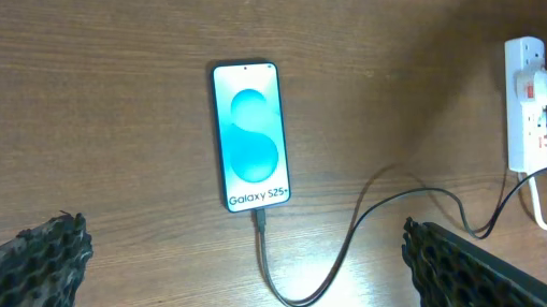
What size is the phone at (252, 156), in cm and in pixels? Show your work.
Actual span ≈ 15.6 cm
Opposite edges: (243, 65), (258, 207)
Span in the image = √((258 − 243)² + (207 − 65)²) = 143 px
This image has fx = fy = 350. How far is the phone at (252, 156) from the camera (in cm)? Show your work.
Depth = focal length × actual span / span in the image = 350 × 15.6 / 143 = 38.2 cm
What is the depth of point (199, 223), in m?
0.37
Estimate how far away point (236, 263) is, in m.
0.38
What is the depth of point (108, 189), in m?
0.34
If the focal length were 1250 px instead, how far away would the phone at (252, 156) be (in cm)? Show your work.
Depth = focal length × actual span / span in the image = 1250 × 15.6 / 143 = 136.4 cm
